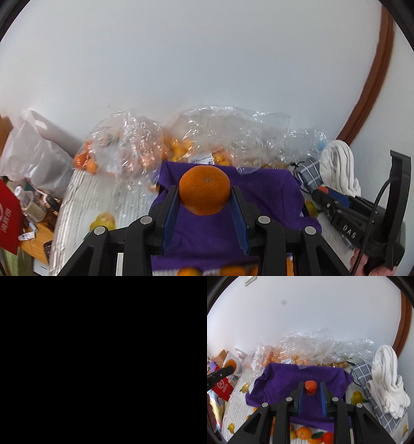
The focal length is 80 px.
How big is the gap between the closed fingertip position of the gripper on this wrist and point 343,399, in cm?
14.9

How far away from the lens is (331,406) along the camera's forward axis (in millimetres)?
71

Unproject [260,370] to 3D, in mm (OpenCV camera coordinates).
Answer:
(-244, 34, 323)

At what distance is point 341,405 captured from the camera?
65mm

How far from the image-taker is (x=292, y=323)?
0.317 meters

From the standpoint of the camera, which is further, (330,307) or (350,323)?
(350,323)

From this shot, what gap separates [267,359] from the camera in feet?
1.123

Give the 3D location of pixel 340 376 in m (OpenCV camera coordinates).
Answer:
(0.102, 0.048, 0.274)

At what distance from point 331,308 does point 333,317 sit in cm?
4.2

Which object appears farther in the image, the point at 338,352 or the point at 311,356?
the point at 311,356

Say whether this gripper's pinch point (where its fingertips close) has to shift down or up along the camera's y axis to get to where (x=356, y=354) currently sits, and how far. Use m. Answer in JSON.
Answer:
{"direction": "up", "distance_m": 0.069}

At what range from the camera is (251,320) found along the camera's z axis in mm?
301

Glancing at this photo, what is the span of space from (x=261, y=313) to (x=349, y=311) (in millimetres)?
412

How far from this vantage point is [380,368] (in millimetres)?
231

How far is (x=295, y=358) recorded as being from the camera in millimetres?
343

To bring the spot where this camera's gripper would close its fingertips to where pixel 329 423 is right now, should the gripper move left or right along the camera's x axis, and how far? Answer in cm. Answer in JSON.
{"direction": "right", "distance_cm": 4.4}

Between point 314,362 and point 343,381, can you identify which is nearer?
point 343,381

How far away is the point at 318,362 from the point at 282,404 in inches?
10.15

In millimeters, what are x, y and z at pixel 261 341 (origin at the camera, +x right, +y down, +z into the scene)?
(-305, -132, 396)

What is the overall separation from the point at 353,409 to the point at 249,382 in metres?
0.435

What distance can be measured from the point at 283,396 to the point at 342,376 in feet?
0.725

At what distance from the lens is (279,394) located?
0.257m

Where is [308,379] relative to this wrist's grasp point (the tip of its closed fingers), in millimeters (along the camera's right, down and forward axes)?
(-15, 25, 172)

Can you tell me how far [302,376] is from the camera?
0.315 meters

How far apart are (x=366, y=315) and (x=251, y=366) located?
630 mm
